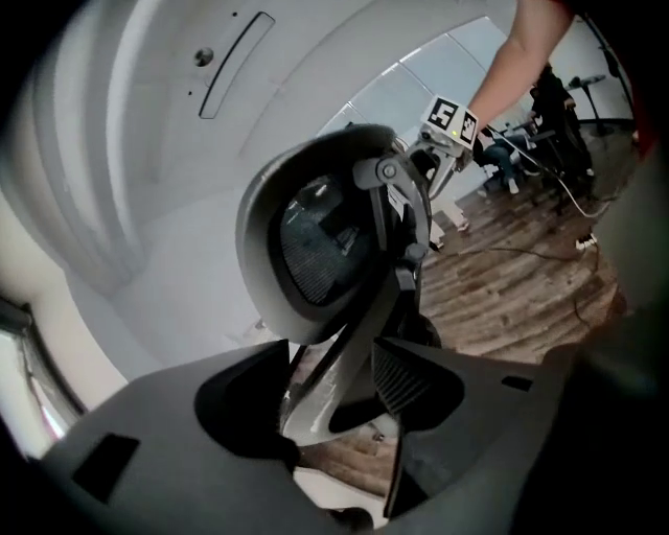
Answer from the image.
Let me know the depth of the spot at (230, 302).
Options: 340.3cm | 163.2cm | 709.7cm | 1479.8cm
163.2cm
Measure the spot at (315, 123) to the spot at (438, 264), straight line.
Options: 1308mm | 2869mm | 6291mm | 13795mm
2869mm
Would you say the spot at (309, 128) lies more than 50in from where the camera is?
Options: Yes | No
Yes
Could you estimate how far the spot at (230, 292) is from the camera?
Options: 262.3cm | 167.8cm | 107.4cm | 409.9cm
167.8cm
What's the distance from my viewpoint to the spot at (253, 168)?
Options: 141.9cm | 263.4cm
263.4cm
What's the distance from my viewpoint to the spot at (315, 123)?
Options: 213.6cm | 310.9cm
213.6cm
